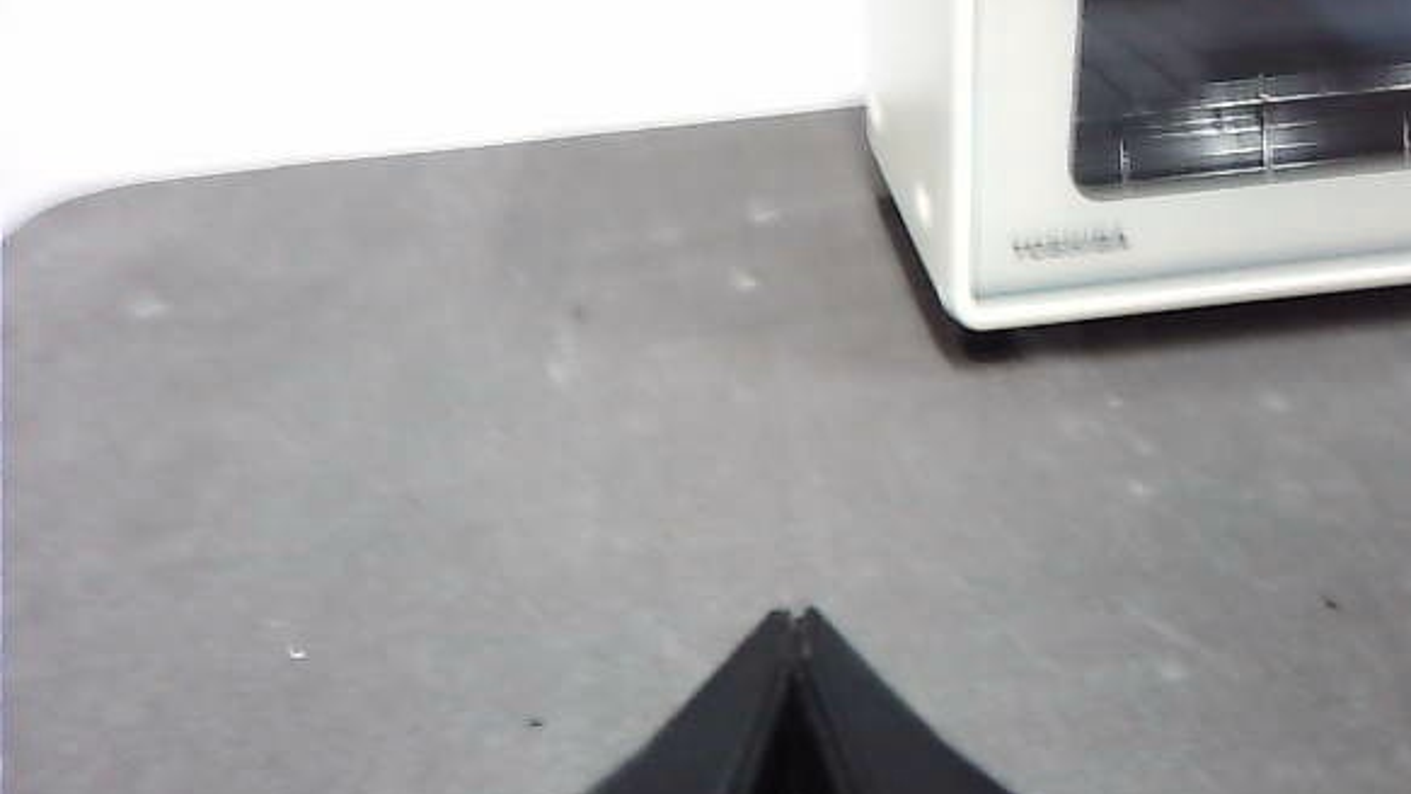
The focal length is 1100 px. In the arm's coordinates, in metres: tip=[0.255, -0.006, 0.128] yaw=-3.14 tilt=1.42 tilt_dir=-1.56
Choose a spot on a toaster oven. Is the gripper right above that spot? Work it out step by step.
Toaster oven: pixel (969, 83)
Spot straight below the gripper: below the picture
Offset right in the picture ≈ 0.058 m
Offset up in the picture ≈ 0.263 m
Picture right, in the arm's axes = (cos(yaw), sin(yaw)) = (cos(-3.14), sin(-3.14)) = (-1.000, -0.002)
Picture up, in the arm's axes = (-sin(yaw), cos(yaw)) = (0.002, -1.000)
Move = offset right · picture right + offset up · picture up = 0.058 · (-1.000, -0.002) + 0.263 · (0.002, -1.000) = (-0.057, -0.263) m
New position = tip + move = (0.255, -0.006) + (-0.057, -0.263) = (0.198, -0.269) m
Distance to move = √((-0.057)² + (-0.263)²) = 0.269 m
Lined up (within 0.02 m)? 0.269 ≥ 0.02, so no
